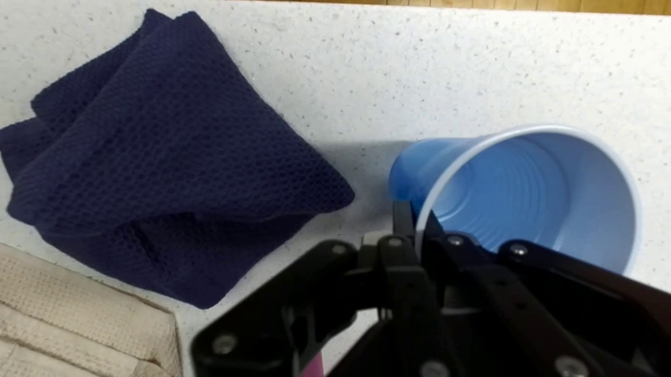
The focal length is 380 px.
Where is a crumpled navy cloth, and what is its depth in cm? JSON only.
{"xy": [173, 136], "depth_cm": 22.4}
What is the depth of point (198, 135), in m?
0.229
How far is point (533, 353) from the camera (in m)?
0.072
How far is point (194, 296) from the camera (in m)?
0.282
